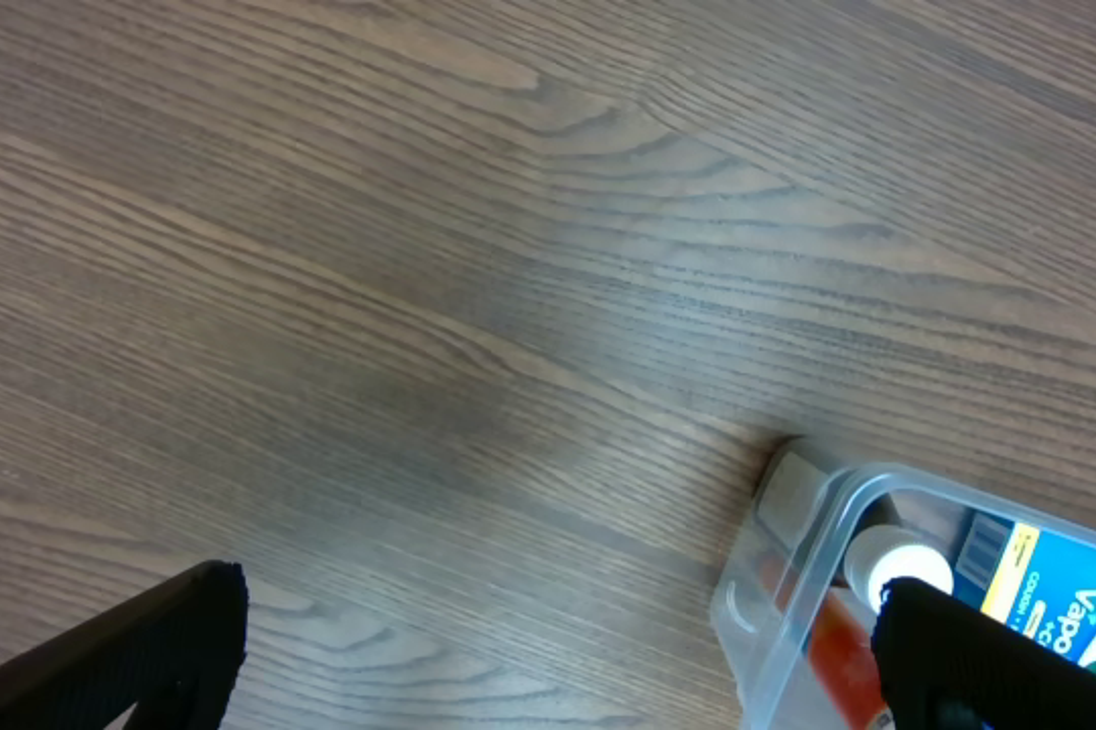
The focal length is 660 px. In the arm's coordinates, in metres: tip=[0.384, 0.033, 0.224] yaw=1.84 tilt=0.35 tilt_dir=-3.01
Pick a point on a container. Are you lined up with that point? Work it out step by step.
Container: pixel (820, 487)
Going straight down, the gripper lands at: (535, 383)
Gap right in the image: about 0.113 m
Gap up in the image: about -0.031 m
Image right, in the arm's axes = (cos(yaw), sin(yaw)) = (cos(1.84), sin(1.84)) = (-0.266, 0.964)
Image up, in the arm's axes = (-sin(yaw), cos(yaw)) = (-0.964, -0.266)
Move = gap right * image right + gap up * image up = 0.113 * (-0.266, 0.964) + (-0.031) * (-0.964, -0.266) = (0.000, 0.117) m
New position = tip + move = (0.384, 0.033) + (0.000, 0.117) = (0.384, 0.150) m
Length of the move = sqrt(0.000^2 + 0.117^2) = 0.117 m
Lined up (within 0.02 m)? 0.117 >= 0.02, so no
